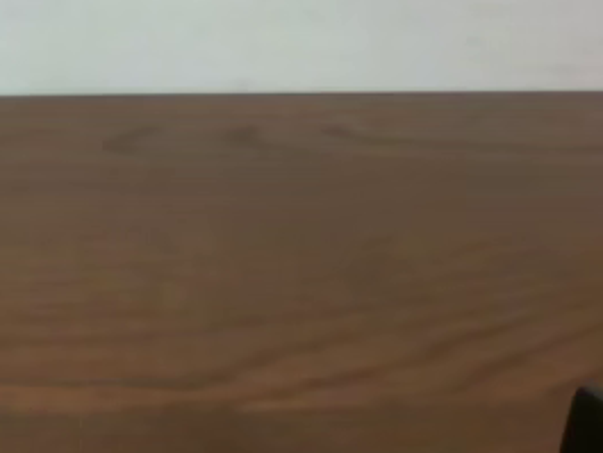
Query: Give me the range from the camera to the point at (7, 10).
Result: 53.7 cm or so.
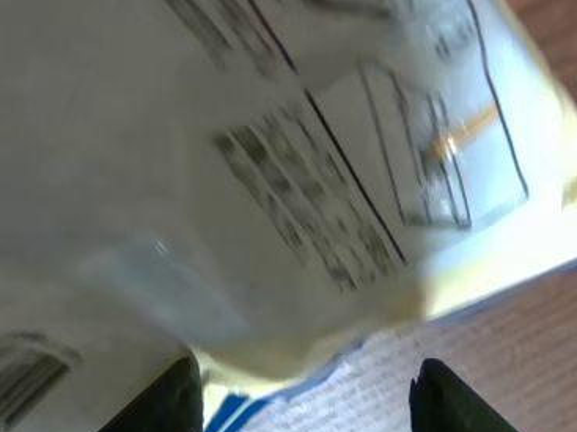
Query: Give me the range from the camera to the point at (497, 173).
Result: 11.0 cm or so.
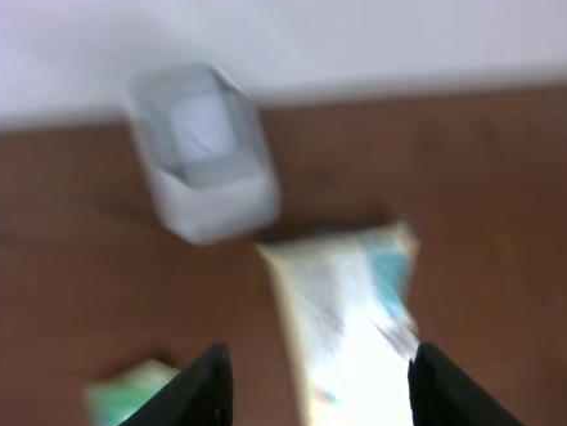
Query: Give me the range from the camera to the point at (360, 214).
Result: 42.3 cm or so.
